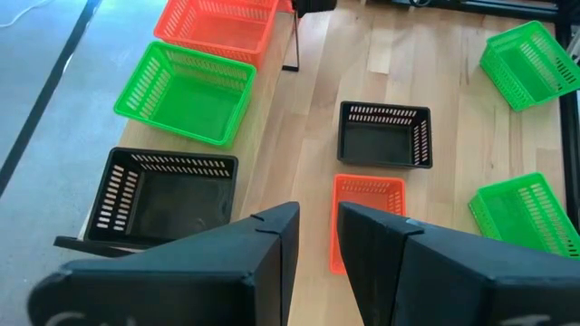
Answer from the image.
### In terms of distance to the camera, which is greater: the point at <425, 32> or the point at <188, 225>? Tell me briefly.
The farther one is the point at <425, 32>.

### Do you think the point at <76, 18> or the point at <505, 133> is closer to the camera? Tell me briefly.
The point at <505, 133> is the nearer one.

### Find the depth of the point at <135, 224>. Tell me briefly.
Looks like 375 millimeters.

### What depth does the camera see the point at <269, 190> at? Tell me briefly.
About 537 millimeters from the camera.

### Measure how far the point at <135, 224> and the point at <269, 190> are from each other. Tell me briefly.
230 millimeters or so.

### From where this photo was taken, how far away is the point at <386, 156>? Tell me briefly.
Its depth is about 547 millimeters.

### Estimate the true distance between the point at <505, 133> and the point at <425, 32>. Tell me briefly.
It's about 271 millimeters.

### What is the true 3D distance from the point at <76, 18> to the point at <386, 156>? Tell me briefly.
That's roughly 2248 millimeters.

